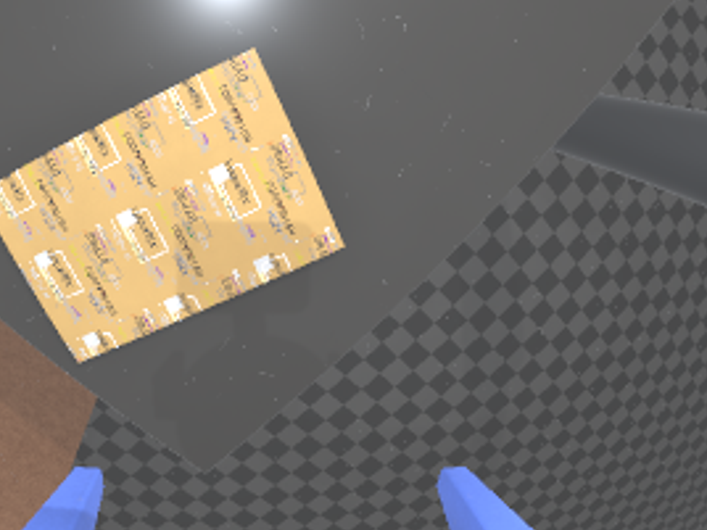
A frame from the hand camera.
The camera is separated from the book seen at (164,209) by 0.354 meters.
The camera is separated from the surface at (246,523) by 1.341 meters.
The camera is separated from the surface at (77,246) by 0.350 meters.
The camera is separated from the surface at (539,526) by 1.576 meters.
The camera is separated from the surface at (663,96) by 1.171 meters.
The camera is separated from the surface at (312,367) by 0.434 meters.
